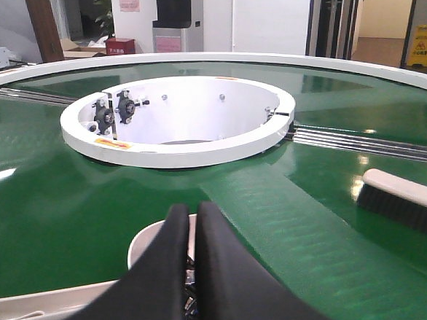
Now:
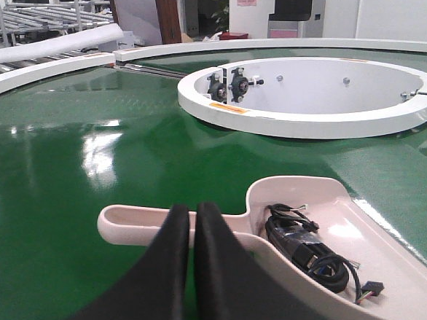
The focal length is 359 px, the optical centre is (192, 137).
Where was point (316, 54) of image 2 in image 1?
[196, 68]
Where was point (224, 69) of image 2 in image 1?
[109, 94]
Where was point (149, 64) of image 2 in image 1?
[27, 87]
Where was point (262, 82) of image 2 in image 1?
[148, 102]
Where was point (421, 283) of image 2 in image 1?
hidden
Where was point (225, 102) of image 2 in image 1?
[113, 127]
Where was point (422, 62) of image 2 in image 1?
[282, 74]
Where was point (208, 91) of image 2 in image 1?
[95, 118]
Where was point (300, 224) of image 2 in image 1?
hidden
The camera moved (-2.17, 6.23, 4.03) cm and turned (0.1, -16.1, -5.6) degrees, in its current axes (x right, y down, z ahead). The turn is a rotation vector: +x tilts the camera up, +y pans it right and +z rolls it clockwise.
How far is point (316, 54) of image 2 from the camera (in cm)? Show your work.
Match in image 1: (196, 68)
Lens distortion: small
Corrected for the turn = (196, 68) rotated by (-0.1, 16.1, 5.6) degrees = (307, 71)
Disparity in y = 71 - 54 = 17 px
Pixels from centre = 71 - 137 = -66 px
Depth = (focal length * move down - pixels from centre * move ahead) / disparity = (359 * 6.23 - (-66) * 4.03) / 17 = (2236.57 - (-265.98)) / 17 = 2502.55 / 17 = 147.2 cm
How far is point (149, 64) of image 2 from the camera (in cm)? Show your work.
Match in image 1: (27, 87)
Lens distortion: small
Corrected for the turn = (27, 87) rotated by (-0.1, 16.1, 5.6) degrees = (143, 82)
Disparity in y = 82 - 64 = 18 px
Pixels from centre = 82 - 137 = -55 px
Depth = (focal length * move down - pixels from centre * move ahead) / disparity = (359 * 6.23 - (-55) * 4.03) / 18 = (2236.57 - (-221.65)) / 18 = 2458.22 / 18 = 136.6 cm
